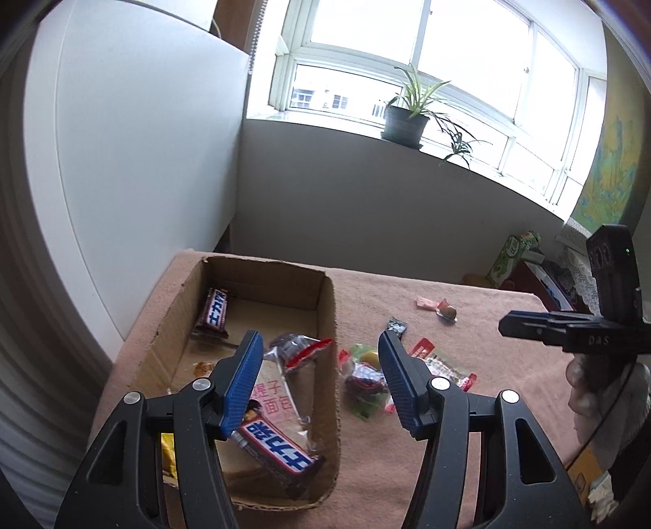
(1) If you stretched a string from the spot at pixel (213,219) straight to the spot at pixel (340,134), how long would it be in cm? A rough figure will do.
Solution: 43 centimeters
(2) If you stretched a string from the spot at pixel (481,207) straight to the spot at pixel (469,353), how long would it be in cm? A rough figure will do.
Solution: 70 centimeters
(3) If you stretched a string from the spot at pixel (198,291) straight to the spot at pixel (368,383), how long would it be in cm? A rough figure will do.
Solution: 22 centimeters
